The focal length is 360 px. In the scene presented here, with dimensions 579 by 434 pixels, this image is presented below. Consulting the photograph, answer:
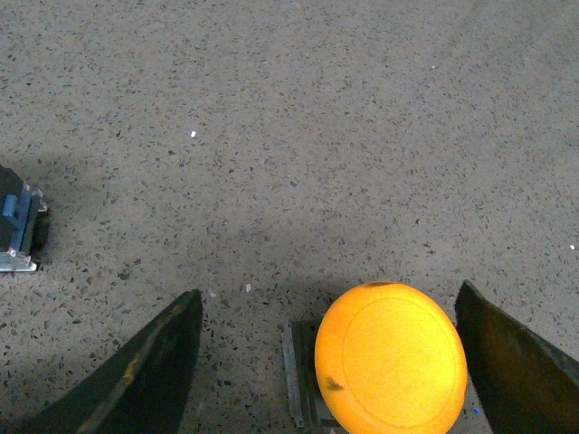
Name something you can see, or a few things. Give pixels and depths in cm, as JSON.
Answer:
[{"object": "yellow button", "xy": [391, 360], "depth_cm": 8.1}]

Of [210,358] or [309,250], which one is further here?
[309,250]

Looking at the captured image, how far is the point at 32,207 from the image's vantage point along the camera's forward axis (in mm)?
137

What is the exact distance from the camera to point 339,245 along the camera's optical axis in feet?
0.589

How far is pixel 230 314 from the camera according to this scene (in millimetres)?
154

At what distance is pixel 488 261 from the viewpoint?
0.193 m

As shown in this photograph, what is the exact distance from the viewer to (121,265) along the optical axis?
152mm

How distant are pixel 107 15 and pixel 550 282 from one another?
300mm

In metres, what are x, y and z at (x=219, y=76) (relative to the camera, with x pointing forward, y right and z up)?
(0.214, -0.041, 0.087)

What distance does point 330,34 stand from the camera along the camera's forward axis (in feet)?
0.835

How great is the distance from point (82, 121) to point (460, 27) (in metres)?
0.291

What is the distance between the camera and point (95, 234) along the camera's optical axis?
0.156 meters

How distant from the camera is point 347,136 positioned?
214 millimetres

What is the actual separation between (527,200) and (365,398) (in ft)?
0.654

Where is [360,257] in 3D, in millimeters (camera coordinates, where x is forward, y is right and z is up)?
(179, 35, -17)

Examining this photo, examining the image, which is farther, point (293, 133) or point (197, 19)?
point (197, 19)

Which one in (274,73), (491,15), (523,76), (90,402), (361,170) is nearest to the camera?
(90,402)

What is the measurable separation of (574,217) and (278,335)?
199mm
